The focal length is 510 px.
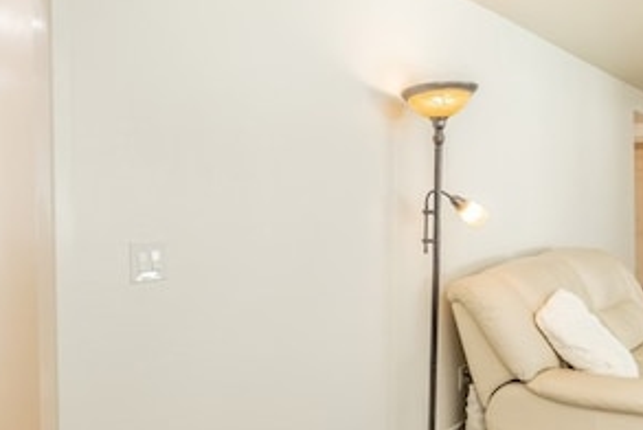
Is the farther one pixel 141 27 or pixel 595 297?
pixel 595 297

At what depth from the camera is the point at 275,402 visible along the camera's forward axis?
6.06 ft

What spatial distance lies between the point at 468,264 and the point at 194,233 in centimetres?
182

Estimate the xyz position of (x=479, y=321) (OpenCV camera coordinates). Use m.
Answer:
(0.67, 0.47, 2.47)

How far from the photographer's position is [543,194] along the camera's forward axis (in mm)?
3722

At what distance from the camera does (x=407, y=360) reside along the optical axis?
2.50 m

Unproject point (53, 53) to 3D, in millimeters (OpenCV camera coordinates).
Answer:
(-709, -424, 1213)

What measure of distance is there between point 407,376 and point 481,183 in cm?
117

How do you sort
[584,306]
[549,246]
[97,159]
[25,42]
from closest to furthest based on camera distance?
[97,159] < [25,42] < [584,306] < [549,246]

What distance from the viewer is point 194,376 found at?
62.0 inches

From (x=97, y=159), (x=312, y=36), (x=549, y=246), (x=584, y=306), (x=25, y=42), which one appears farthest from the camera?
(x=549, y=246)

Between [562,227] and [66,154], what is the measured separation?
3.67m

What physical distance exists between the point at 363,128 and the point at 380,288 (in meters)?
0.71

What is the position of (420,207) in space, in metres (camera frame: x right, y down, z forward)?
(0.44, -0.04, 2.56)

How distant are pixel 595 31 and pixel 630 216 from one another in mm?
2373

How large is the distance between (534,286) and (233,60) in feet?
6.34

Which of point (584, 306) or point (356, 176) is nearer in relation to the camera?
point (356, 176)

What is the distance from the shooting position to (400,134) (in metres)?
2.40

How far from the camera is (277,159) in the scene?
1.82 meters

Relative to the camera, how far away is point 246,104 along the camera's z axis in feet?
5.60

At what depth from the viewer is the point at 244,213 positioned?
67.5 inches

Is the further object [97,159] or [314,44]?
[314,44]

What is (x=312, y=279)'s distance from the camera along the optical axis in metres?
1.98
